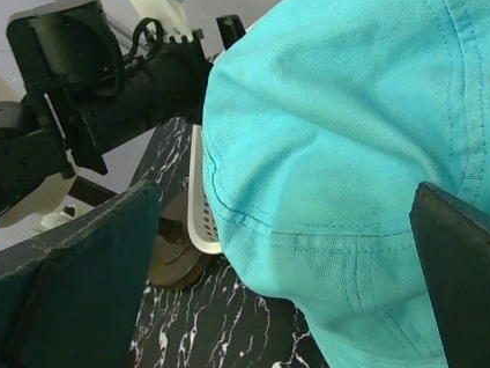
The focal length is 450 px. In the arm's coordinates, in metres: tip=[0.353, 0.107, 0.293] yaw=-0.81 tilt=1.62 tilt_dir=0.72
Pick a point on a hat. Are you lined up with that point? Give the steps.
Hat: pixel (399, 74)
Going straight down, the gripper lands at: (337, 229)
Gap right in the image ≈ 0.043 m
Gap up in the image ≈ 0.039 m
Image right, in the arm's axes = (cos(yaw), sin(yaw)) = (cos(-0.81), sin(-0.81)) = (0.689, -0.724)
Image up, in the arm's axes = (-sin(yaw), cos(yaw)) = (0.724, 0.689)
Move = gap right · image right + gap up · image up = 0.043 · (0.689, -0.724) + 0.039 · (0.724, 0.689) = (0.058, -0.004) m
Target = tip + move = (0.353, 0.107) + (0.058, -0.004) = (0.411, 0.103) m
Distance to move = √(0.058² + (-0.004)²) = 0.058 m
Lined up (within 0.02 m)? 0.058 ≥ 0.02, so no
